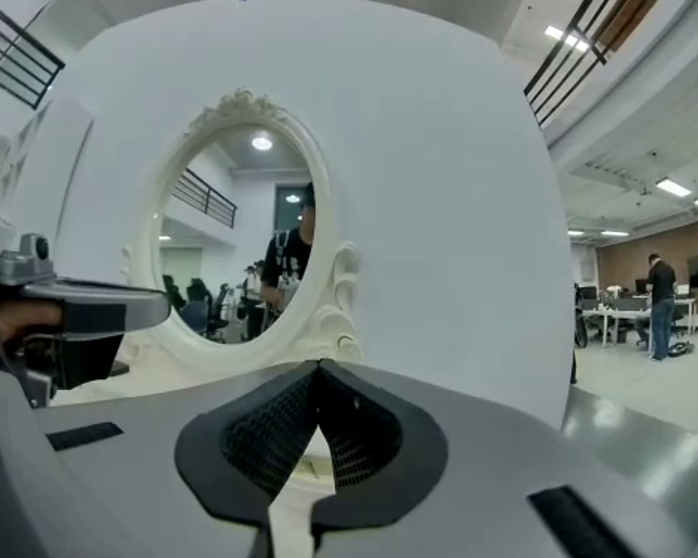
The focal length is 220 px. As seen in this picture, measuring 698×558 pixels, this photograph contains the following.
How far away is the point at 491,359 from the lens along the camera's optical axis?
45.6 centimetres

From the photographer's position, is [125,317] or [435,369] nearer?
[125,317]

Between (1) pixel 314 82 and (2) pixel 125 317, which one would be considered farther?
(1) pixel 314 82

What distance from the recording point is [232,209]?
483 millimetres

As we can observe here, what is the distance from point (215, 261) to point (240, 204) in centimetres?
15.1

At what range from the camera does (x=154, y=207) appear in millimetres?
443

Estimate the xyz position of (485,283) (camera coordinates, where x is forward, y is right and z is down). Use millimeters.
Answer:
(463, 296, 14)

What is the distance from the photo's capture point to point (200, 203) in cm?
47.8

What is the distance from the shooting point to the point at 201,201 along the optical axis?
479 millimetres

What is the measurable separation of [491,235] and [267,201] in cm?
52.1

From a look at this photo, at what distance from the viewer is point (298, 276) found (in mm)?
460

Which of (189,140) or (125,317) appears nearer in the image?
(125,317)

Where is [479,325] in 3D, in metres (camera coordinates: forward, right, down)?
(0.459, 0.279, 0.101)

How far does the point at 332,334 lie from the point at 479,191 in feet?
1.495

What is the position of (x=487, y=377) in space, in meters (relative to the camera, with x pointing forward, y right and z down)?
(0.455, 0.306, 0.218)

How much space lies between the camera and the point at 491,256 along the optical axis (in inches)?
18.36

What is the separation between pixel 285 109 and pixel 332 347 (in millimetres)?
553

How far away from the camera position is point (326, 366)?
0.106 m

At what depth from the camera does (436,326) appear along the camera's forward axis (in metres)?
0.456

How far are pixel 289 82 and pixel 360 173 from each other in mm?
347

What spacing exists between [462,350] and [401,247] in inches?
9.88
